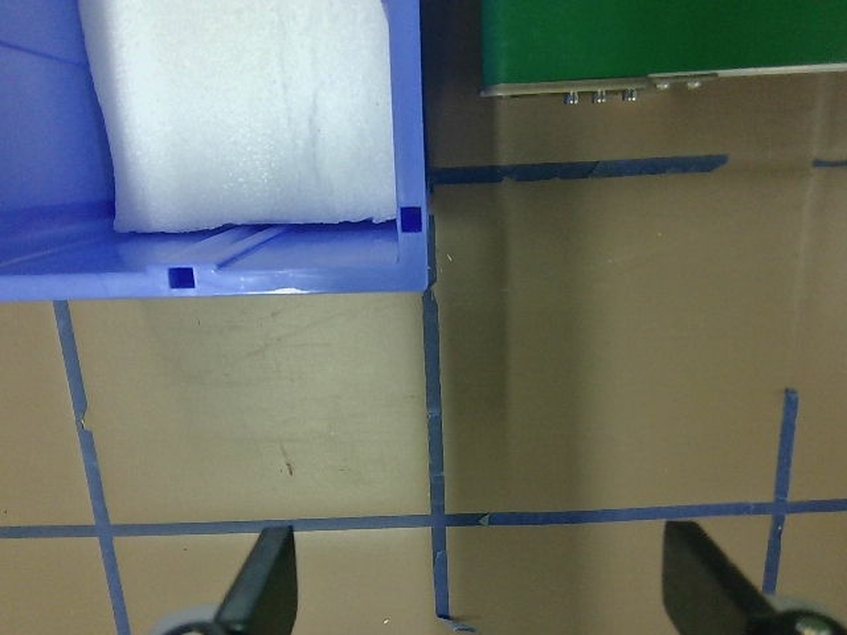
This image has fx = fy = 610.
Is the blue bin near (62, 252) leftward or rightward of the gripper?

Left.

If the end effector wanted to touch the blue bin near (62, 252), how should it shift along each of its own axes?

19.5 cm left, 7.4 cm up and 15.2 cm forward.

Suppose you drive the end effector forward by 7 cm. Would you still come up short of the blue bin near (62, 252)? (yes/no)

Yes.

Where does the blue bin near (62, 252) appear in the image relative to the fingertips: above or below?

Above.

